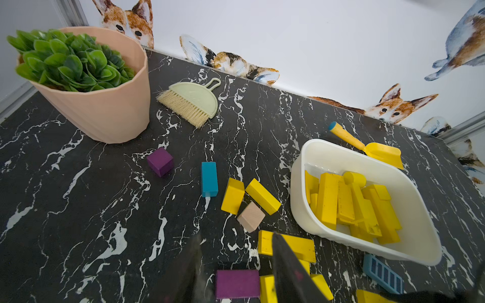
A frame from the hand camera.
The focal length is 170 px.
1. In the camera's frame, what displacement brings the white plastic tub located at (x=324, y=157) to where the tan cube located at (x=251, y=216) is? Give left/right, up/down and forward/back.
left: 157 millimetres, down: 79 millimetres and back: 92 millimetres
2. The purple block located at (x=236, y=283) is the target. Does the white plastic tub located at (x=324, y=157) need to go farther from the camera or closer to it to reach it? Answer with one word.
closer
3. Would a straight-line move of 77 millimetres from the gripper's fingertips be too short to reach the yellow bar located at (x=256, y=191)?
yes
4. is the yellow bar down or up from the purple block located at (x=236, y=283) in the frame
up
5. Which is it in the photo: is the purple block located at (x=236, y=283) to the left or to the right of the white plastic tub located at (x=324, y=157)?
left
